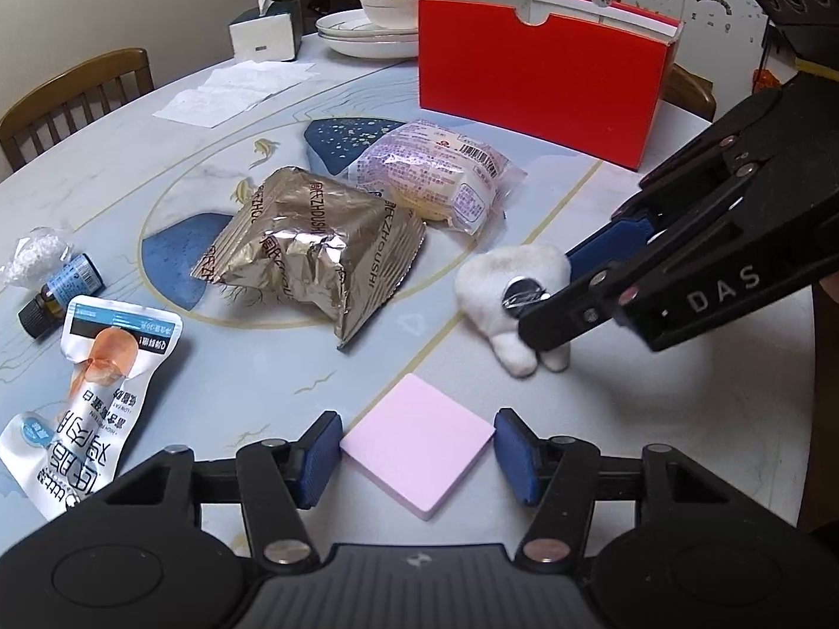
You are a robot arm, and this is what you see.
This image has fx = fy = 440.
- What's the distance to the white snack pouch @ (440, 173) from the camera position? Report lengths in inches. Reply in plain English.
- That's 9.1 in.
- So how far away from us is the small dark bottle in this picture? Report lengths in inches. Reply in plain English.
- Maybe 8.3 in.
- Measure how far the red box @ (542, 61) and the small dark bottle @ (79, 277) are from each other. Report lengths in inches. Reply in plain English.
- My estimate is 14.1 in.
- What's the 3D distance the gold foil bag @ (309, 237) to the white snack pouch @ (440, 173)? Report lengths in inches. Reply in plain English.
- That's roughly 3.4 in.
